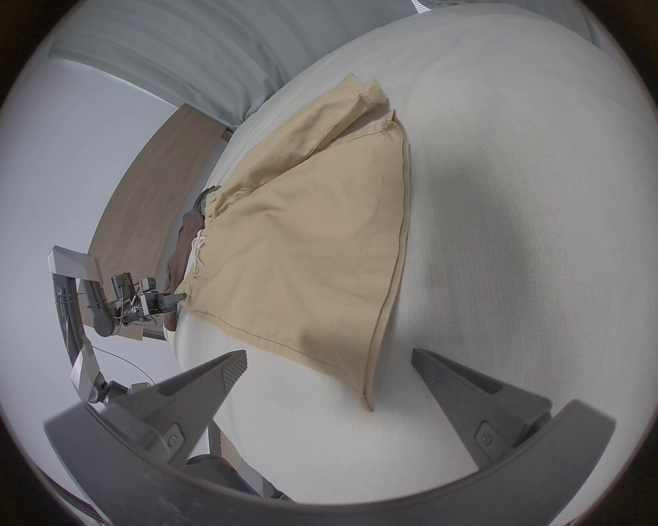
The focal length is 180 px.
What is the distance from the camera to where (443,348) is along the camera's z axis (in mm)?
81

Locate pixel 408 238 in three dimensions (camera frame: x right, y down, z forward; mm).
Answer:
(53, -16, 113)

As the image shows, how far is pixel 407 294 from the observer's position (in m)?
0.103

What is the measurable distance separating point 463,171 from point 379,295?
10.4 centimetres

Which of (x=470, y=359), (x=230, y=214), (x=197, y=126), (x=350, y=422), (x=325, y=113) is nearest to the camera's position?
(x=470, y=359)

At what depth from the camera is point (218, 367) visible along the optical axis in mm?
67

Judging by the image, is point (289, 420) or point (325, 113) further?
point (325, 113)

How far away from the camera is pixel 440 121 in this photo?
0.378 ft

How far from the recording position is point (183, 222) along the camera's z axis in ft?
1.756

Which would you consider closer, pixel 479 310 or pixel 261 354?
pixel 479 310

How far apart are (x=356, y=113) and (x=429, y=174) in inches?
4.38

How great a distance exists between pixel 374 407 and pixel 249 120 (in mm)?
1345

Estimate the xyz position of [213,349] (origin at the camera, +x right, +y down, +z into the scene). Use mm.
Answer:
(-189, 141, 242)

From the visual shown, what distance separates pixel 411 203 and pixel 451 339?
0.092 metres

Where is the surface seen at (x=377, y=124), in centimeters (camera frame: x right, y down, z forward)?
(5.1, -14.6, 15.6)

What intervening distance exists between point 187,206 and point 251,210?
0.967 m

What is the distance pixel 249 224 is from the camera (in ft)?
0.803

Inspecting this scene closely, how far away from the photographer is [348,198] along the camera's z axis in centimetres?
15.0

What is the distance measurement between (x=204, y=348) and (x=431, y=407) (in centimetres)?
35.1

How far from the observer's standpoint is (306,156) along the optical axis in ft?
0.668

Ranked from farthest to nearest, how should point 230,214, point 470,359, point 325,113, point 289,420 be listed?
point 230,214
point 325,113
point 289,420
point 470,359

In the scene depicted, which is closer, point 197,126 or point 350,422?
point 350,422

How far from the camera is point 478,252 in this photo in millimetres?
83
